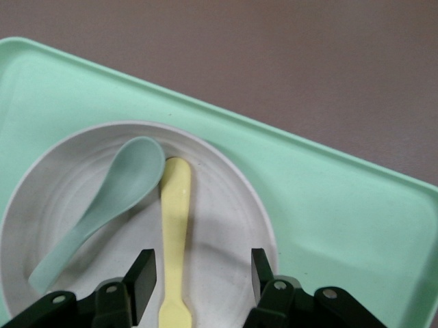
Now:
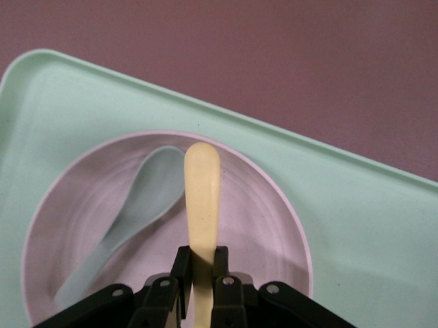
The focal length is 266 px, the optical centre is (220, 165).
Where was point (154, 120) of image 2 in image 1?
[128, 109]
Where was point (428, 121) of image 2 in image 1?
[399, 114]
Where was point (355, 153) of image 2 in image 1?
[326, 145]
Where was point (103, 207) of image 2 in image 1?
[79, 194]
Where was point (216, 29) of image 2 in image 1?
[191, 18]
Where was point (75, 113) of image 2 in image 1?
[52, 102]
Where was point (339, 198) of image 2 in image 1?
[308, 189]
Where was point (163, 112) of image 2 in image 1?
[137, 101]
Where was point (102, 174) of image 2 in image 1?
[77, 162]
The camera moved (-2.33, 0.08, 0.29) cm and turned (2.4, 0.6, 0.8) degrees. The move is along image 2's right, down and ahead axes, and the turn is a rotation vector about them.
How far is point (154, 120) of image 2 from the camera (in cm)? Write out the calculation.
Match in image 1: (128, 109)
Lens distortion: small
With the camera's turn undone = (128, 109) rotated by (-2.4, -0.6, -0.8) degrees = (125, 122)
Disparity in x = 125 − 154 = -29 px
Pixels from centre = 125 − 220 = -95 px
Depth = (focal length × move right − pixels from centre × move ahead) / disparity = (266 × (-2.33) − (-95) × 0.29) / (-29) = (-619.78 − (-27.55)) / (-29) = -592.23 / (-29) = 20.4 cm
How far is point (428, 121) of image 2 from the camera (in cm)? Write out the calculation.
Match in image 1: (399, 114)
Lens distortion: small
With the camera's turn undone = (399, 114) rotated by (-2.4, -0.6, -0.8) degrees = (393, 123)
Disparity in x = 393 − 428 = -35 px
Pixels from centre = 393 − 220 = 173 px
Depth = (focal length × move right − pixels from centre × move ahead) / disparity = (266 × (-2.33) − 173 × 0.29) / (-35) = (-619.78 − 50.17) / (-35) = -669.95 / (-35) = 19.1 cm
